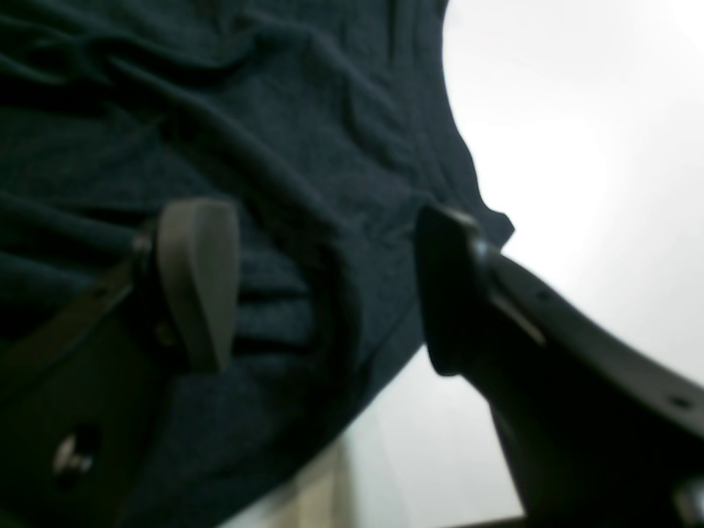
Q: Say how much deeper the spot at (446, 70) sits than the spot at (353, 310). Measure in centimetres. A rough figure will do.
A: 6cm.
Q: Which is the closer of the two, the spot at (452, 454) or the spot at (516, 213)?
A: The spot at (452, 454).
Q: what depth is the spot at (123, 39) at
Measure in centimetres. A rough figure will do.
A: 19cm.
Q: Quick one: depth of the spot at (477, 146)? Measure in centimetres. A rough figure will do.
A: 19cm.
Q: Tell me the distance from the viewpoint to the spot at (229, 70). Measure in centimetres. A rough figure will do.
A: 19cm.
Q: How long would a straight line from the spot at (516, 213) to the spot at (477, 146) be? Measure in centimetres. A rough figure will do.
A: 4cm.
